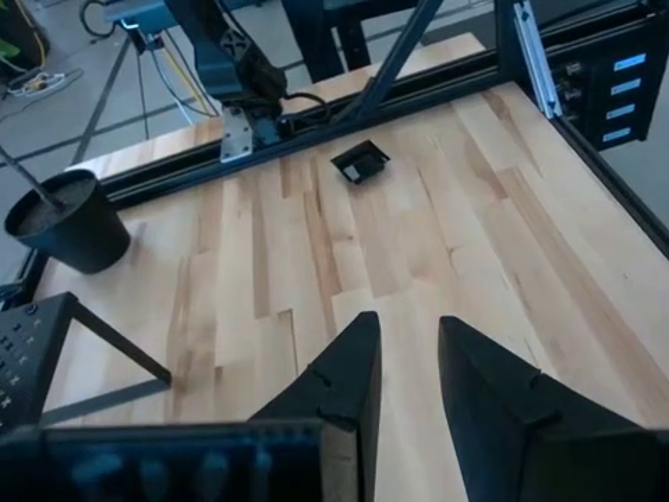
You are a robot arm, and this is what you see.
Operator: depth of the point at <605, 23>
Give it in metres.
Robot: 0.613
Operator: depth of the point at <379, 462>
Give it in metres.
Robot: 0.357
Operator: depth of the point at <71, 186>
Give it in metres.
Robot: 0.613
